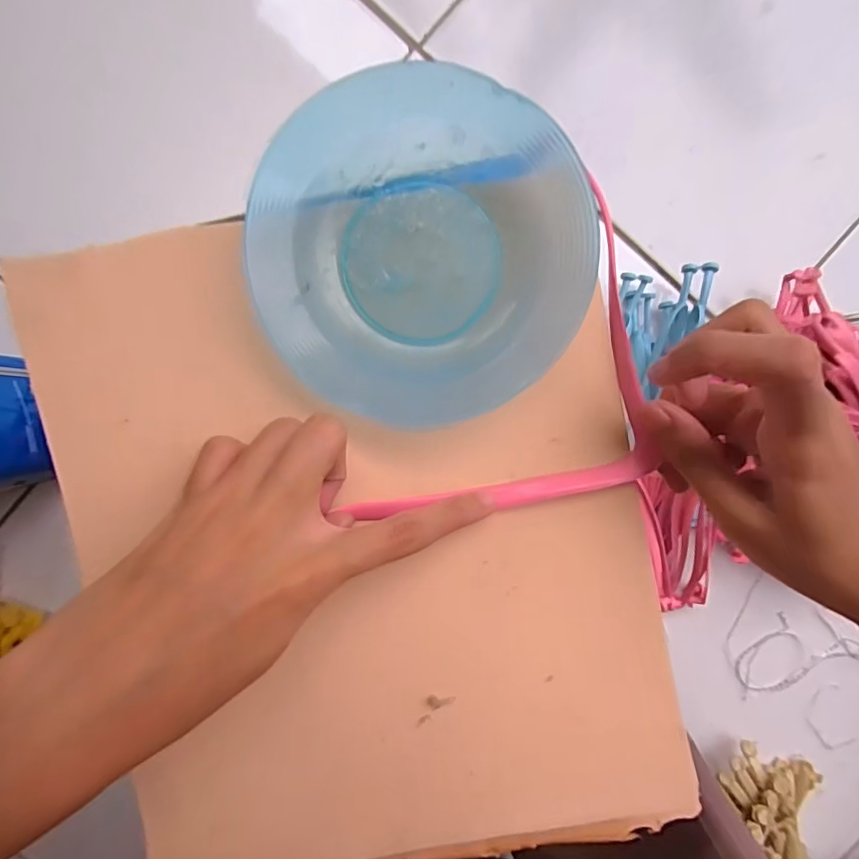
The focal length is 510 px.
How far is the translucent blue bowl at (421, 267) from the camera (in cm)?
20.3
